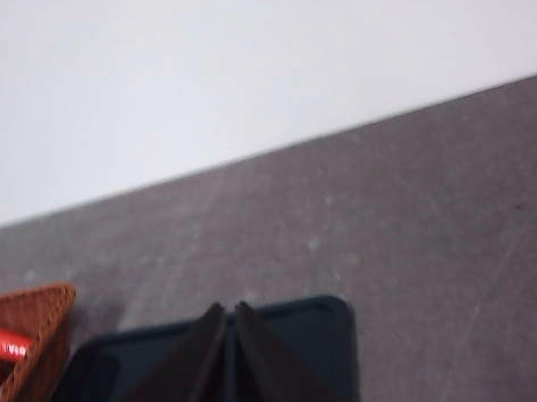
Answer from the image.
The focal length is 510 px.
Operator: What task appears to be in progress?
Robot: Unclear; possibly moving items to or from a tray
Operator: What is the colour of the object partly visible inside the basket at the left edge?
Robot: The object inside the basket is red.
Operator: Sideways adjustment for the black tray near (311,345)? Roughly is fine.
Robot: Right 7cm
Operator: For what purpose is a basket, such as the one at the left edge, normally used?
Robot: Holding or carrying items
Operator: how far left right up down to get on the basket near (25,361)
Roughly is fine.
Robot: Left 17cm, then down 21cm
